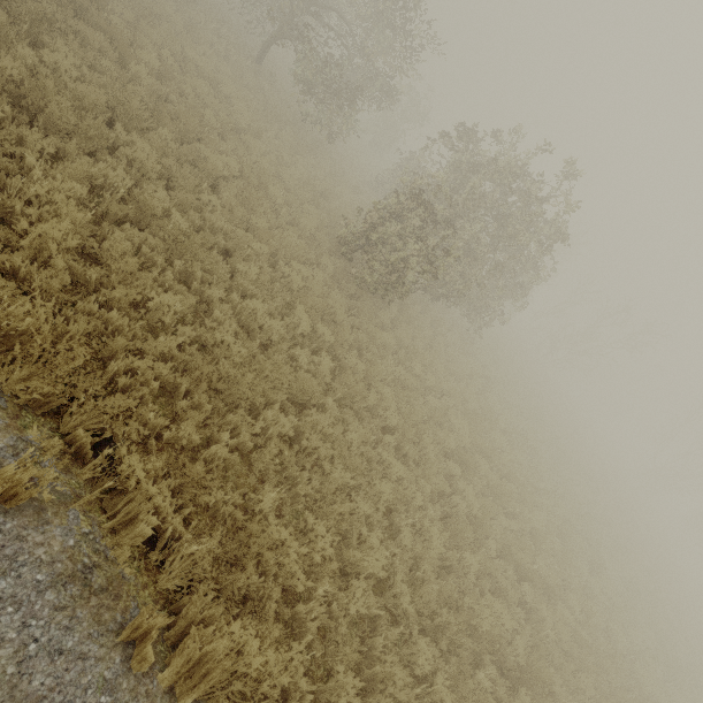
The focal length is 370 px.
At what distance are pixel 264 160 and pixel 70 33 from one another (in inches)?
197

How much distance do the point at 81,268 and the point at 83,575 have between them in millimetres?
3837

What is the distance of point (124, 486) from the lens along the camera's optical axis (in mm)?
3836

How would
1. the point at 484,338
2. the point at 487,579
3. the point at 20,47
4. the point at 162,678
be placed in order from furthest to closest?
1. the point at 484,338
2. the point at 487,579
3. the point at 20,47
4. the point at 162,678

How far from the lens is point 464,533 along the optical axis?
25.0 ft

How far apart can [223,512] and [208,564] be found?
666 millimetres

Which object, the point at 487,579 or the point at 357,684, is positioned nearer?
the point at 357,684

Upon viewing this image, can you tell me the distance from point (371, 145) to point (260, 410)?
34328 mm

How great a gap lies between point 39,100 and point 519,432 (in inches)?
738

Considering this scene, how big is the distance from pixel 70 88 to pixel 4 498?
7356 mm

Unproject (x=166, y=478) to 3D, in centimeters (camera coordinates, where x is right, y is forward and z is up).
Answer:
(-214, 429, -147)

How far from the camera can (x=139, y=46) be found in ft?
33.4

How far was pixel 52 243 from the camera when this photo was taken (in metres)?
4.62

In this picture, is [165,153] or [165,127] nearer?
[165,153]

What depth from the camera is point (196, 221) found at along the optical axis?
24.7 ft

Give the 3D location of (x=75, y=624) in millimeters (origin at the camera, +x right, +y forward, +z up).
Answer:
(-2098, 2812, -2077)

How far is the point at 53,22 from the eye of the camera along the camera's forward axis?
801cm

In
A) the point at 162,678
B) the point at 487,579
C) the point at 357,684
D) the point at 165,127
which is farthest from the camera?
the point at 165,127

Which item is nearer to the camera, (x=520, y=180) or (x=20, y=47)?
(x=20, y=47)

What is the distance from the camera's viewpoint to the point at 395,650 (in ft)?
16.3

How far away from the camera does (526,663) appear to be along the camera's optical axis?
22.3ft

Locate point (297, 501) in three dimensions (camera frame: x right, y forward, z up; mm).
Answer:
(-802, 5500, -2242)
